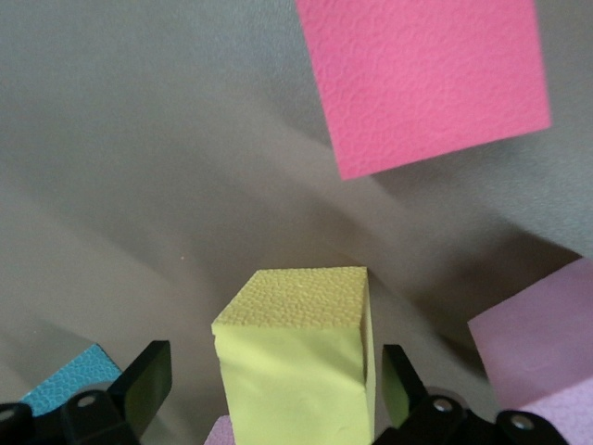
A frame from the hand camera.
The distance from the gripper fingertips to the pink block at (422, 79) is what, in centimeters? Just the number.
Answer:
13.0
Under 2 centimeters from my fingertips to the yellow block at (293, 343)? Reply YES or NO.
Answer:
NO
